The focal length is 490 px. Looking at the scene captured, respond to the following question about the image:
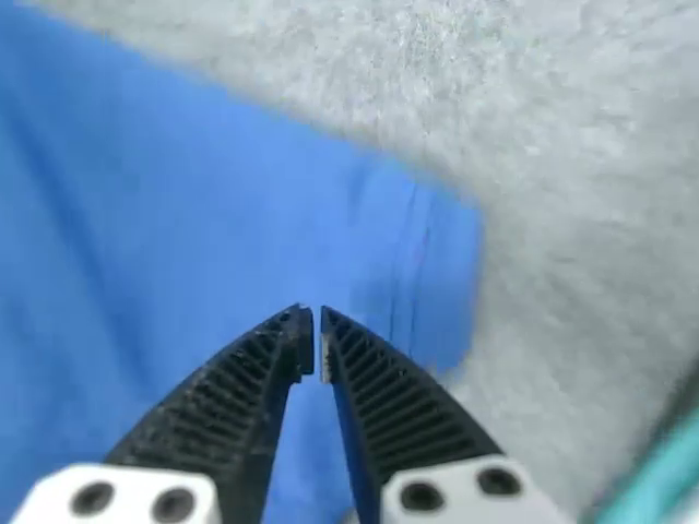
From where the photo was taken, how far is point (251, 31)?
17.1cm

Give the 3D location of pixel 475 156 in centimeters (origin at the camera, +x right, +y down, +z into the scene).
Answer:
(4.7, -3.5, 17.5)

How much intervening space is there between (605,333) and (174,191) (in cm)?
16.4

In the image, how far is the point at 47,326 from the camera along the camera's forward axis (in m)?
0.183

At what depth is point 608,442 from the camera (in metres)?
0.186

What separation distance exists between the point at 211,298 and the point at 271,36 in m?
0.095

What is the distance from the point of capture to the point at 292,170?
176mm

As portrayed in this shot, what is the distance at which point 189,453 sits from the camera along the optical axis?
0.275ft

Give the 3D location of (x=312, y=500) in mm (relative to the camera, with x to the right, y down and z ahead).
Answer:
(-12, 93, 190)

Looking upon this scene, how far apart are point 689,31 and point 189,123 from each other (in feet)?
0.579

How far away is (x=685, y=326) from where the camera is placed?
18.1 centimetres

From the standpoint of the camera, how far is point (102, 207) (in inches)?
7.00

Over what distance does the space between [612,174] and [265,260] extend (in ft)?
0.415

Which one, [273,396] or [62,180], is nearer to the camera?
[273,396]

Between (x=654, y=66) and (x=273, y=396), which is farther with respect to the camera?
(x=654, y=66)

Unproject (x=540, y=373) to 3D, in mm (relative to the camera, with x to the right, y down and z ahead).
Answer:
(72, 44, 183)

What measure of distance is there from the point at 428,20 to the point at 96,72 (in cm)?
11.6

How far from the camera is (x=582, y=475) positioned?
0.617 ft

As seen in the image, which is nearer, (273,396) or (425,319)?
(273,396)

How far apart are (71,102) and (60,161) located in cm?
2.1

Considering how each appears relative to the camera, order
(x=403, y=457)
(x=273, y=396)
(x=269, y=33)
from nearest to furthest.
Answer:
1. (x=403, y=457)
2. (x=273, y=396)
3. (x=269, y=33)

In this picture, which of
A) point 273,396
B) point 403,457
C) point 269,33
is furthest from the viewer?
point 269,33

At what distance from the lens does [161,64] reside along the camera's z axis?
17.2 centimetres
